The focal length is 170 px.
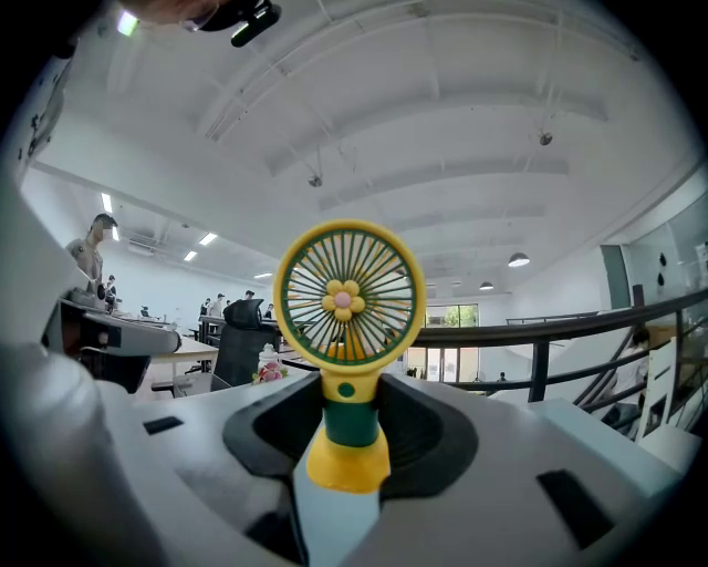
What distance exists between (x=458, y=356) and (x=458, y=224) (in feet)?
16.359

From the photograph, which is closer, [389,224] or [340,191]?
[340,191]

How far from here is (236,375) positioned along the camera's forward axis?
0.751 m

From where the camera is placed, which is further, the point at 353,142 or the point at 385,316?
the point at 353,142

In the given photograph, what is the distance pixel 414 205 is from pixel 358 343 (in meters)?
4.068

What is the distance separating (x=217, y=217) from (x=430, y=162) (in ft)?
11.196

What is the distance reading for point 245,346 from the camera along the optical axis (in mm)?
811

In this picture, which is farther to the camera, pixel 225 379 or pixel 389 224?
pixel 389 224

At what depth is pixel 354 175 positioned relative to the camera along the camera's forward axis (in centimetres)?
262.0

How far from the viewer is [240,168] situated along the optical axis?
76.05 inches

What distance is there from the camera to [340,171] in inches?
103.20

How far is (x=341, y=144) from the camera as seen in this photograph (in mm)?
2072

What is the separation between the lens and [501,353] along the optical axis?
4640 mm

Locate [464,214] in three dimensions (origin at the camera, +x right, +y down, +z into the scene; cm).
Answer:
(266.3, -180.3, 338.9)

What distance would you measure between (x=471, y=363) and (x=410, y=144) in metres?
7.182

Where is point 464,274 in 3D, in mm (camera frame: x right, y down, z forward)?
(3933, -540, 5286)

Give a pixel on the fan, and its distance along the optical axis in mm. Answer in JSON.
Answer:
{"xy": [349, 292], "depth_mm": 70}

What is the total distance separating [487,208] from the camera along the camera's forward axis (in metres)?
3.025
